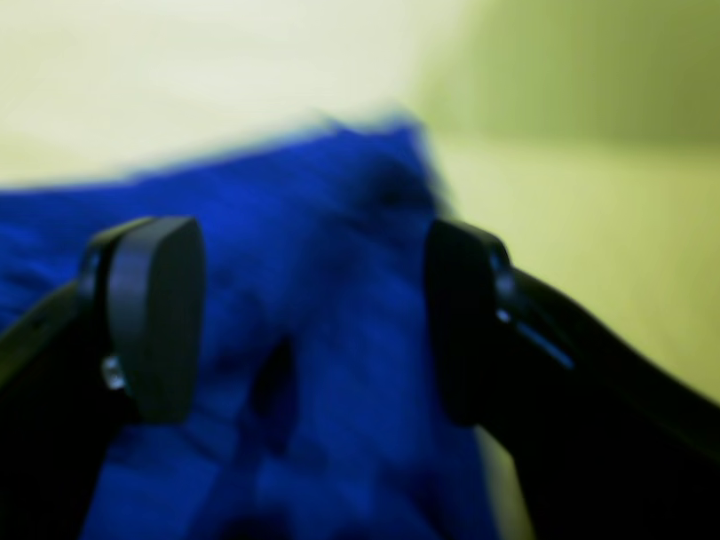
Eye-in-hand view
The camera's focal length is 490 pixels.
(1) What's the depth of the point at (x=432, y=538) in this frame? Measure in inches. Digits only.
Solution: 6.6
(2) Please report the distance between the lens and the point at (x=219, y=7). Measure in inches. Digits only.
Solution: 7.9
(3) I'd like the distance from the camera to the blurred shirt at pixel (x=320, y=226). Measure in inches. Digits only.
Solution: 7.3
